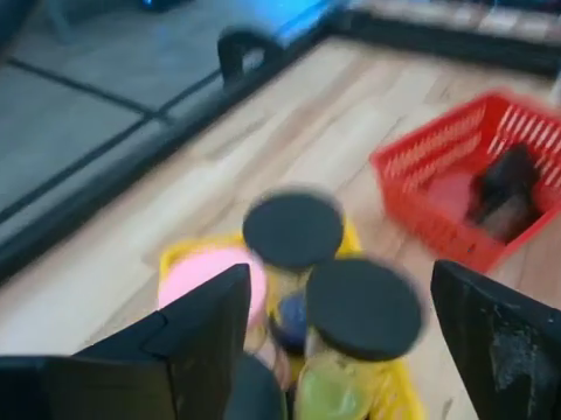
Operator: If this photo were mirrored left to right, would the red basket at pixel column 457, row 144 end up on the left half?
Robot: yes
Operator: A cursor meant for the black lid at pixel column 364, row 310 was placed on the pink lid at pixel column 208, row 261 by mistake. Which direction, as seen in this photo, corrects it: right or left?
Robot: right
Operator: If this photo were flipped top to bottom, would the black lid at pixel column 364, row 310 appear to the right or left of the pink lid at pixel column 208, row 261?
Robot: right
